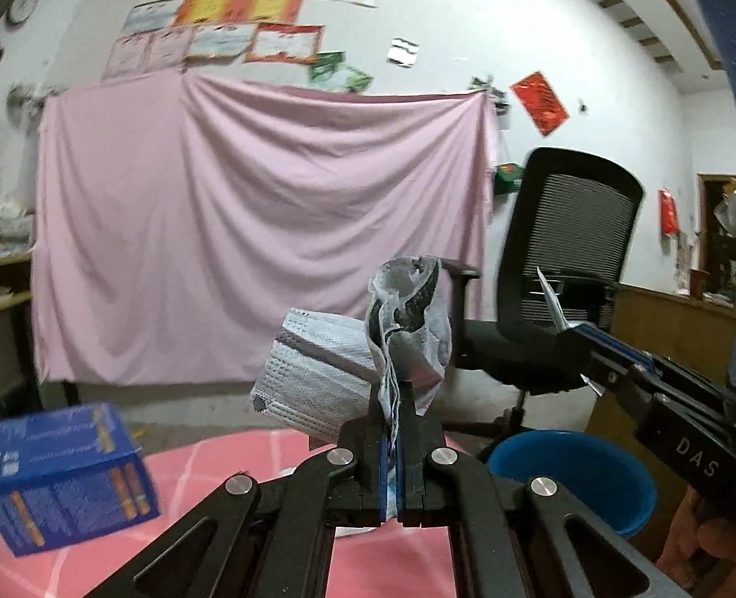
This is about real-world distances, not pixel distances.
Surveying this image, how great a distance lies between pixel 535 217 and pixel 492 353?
0.332 metres

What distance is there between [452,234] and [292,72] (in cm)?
89.3

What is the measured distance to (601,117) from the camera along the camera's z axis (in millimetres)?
1422

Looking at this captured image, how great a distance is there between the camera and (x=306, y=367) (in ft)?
0.421

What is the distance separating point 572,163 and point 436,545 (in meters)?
0.708

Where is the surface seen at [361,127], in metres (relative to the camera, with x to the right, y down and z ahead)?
(-0.031, -0.621, 1.059)

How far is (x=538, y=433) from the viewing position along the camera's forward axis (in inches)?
17.39

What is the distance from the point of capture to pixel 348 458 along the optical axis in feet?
0.252

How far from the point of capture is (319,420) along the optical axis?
12.5cm

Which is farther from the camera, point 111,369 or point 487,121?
point 487,121

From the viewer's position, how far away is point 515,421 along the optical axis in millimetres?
895

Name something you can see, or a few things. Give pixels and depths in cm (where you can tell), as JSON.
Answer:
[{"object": "blue bin", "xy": [569, 475], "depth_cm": 41.4}, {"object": "crumpled grey face mask", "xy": [332, 370], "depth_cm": 12.6}, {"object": "pink table", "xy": [158, 527], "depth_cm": 18.4}, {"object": "black office chair", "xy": [564, 269], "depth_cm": 66.3}, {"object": "pink sheet", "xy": [226, 227], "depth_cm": 99.5}, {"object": "blue carton", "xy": [63, 481]}]

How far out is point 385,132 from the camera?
1085mm

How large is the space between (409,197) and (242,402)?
1003 millimetres

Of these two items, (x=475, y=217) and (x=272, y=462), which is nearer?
(x=272, y=462)

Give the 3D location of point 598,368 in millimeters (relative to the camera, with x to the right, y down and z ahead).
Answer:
(100, 30, 112)

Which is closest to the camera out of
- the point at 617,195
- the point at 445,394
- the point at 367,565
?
the point at 367,565

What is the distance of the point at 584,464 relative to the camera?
402 millimetres
